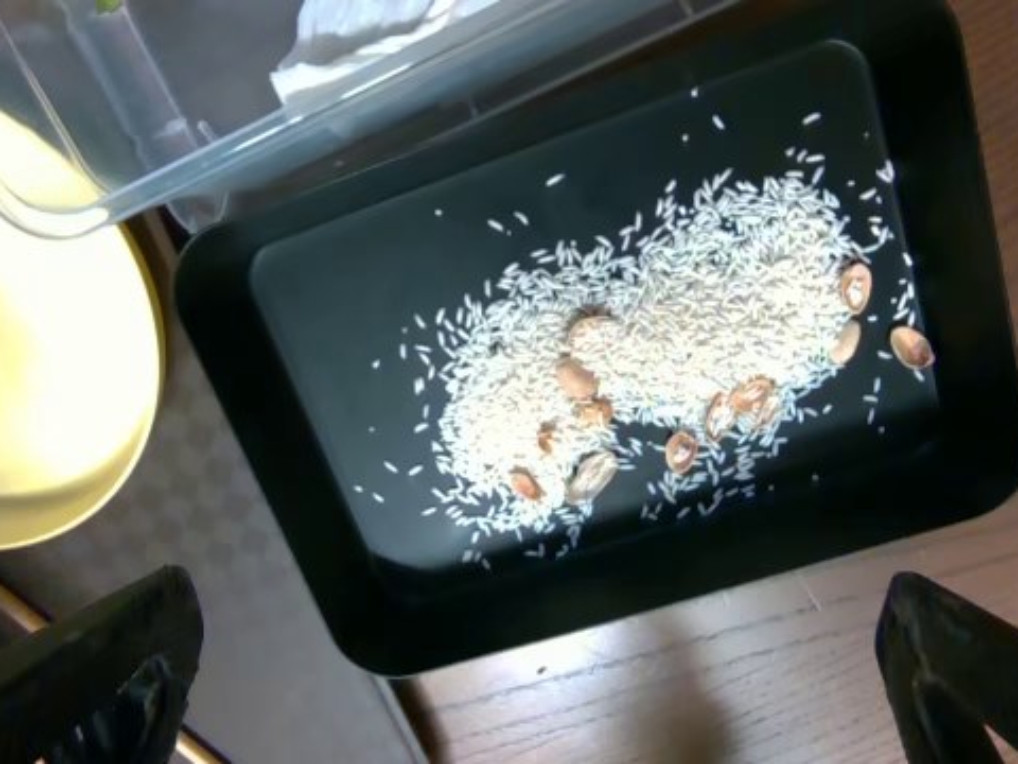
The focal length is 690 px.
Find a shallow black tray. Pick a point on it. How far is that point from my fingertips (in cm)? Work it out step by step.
Where the fingertips would meet: at (529, 632), depth ≈ 9.5 cm
Shallow black tray: at (308, 279), depth ≈ 27.5 cm
Forward = object depth − fingertip depth = 27.5 − 9.5 = 18.0 cm
Right of the fingertips ≈ -8.8 cm
Down from the fingertips ≈ -7.5 cm
Distance = √(forward² + right² + down²) = √(18.0² + (-8.8)² + (-7.5)²) = 21.4 cm
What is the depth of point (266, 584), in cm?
31.0
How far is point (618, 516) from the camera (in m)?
0.297
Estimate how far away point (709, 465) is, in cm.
28.9
